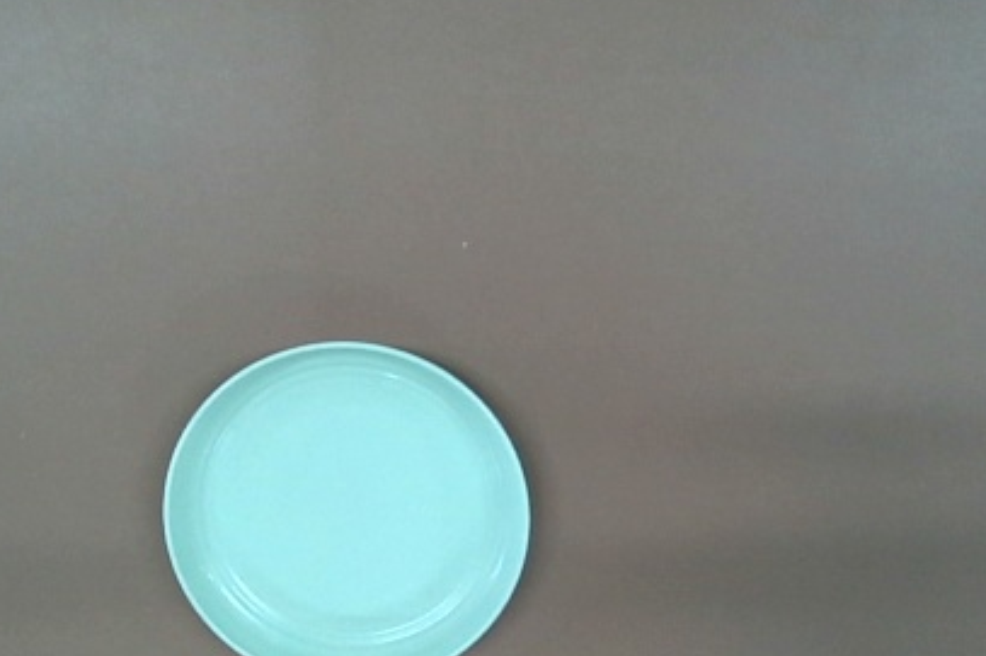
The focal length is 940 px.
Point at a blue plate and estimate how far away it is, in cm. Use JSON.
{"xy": [342, 490], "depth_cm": 52.7}
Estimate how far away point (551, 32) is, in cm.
47.0
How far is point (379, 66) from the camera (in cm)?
47.6
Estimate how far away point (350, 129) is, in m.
0.483
